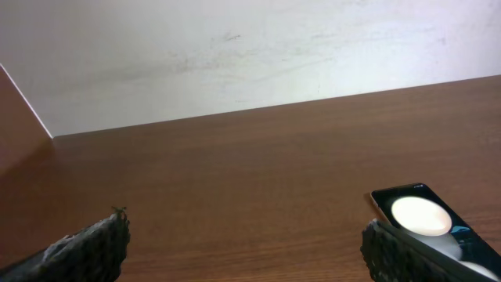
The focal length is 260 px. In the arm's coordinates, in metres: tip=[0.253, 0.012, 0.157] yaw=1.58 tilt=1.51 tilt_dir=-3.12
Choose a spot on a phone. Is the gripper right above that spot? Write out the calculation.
Phone: pixel (415, 210)
Going straight down, the gripper lands: below the image
Gap right in the image ≈ 0.164 m
Gap up in the image ≈ 0.146 m
Image right, in the arm's axes = (cos(yaw), sin(yaw)) = (cos(1.58), sin(1.58)) = (-0.009, 1.000)
Image up, in the arm's axes = (-sin(yaw), cos(yaw)) = (-1.000, -0.009)
Move = gap right × image right + gap up × image up = 0.164 × (-0.009, 1.000) + 0.146 × (-1.000, -0.009) = (-0.147, 0.163) m
Target = tip + move = (0.253, 0.012) + (-0.147, 0.163) = (0.106, 0.175) m
Length of the move = √((-0.147)² + 0.163²) = 0.219 m
Lined up (within 0.02 m)? 0.219 ≥ 0.02, so no
